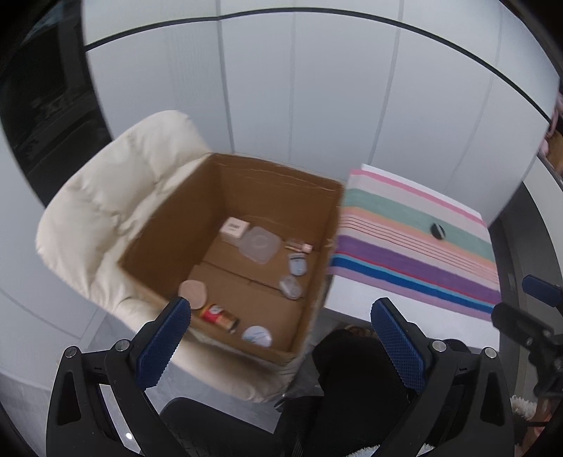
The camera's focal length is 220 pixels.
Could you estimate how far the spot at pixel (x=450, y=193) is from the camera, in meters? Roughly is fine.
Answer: Around 0.91 meters.
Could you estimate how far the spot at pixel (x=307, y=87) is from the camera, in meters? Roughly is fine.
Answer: Around 0.87 meters.
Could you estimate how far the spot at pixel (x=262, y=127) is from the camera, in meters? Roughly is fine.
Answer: Around 1.17 meters.
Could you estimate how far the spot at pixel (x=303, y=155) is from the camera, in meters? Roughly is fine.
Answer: Around 1.21 meters.
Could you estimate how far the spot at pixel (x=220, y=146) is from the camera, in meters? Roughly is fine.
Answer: Around 1.26 meters.
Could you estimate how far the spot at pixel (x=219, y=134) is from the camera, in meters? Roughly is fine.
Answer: Around 1.19 meters.
